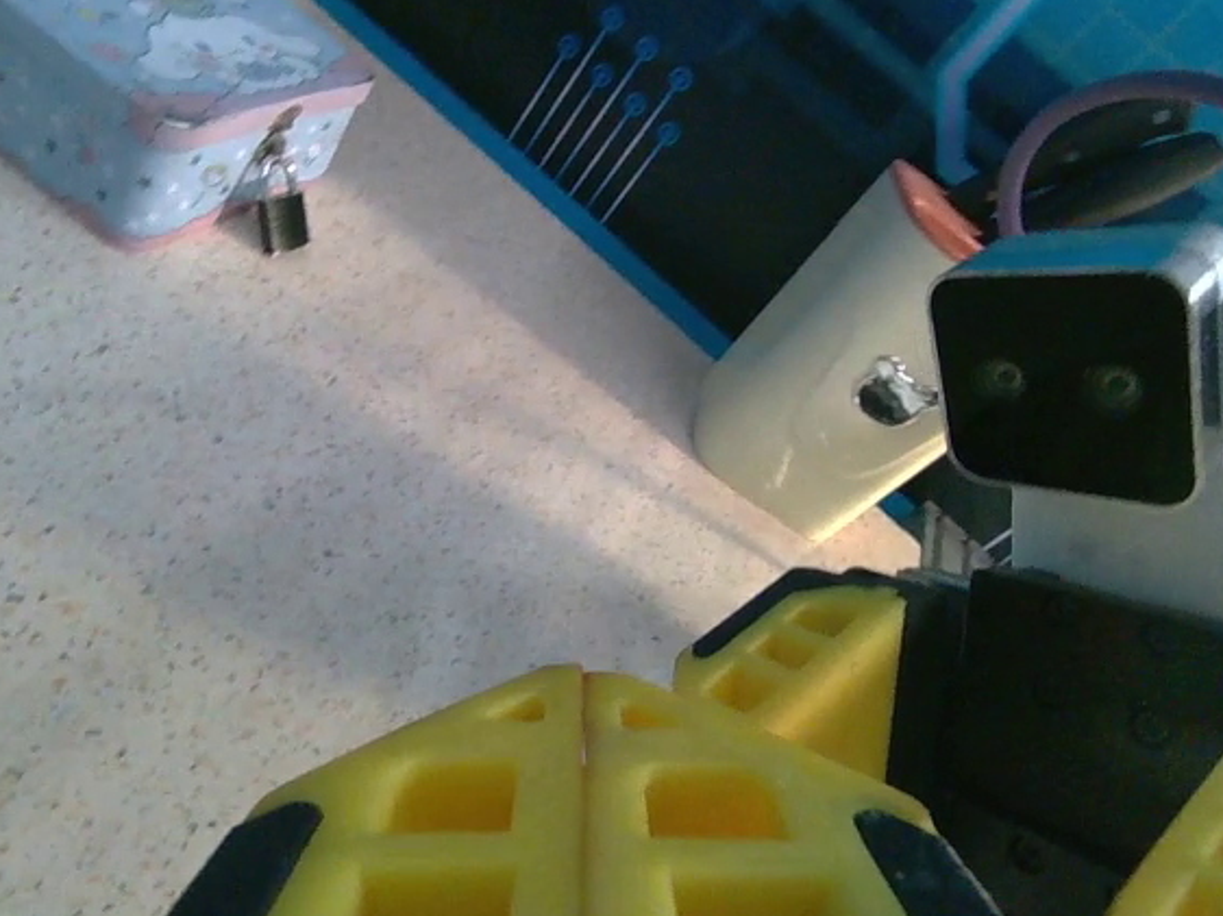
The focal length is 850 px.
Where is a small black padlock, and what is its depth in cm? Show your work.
Pixel: (283, 225)
Opposite edges: (283, 155), (283, 251)
Size in pixels = 251 - 155 = 96 px
Physical size: about 5.0 cm
Depth = focal length * physical size / size in pixels = 850 * 5.0 / 96 = 44.3 cm
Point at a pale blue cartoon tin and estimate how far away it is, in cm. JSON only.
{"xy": [129, 66], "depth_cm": 36.3}
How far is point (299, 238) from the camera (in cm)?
46.0
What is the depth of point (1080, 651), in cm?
14.5
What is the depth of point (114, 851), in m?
0.24
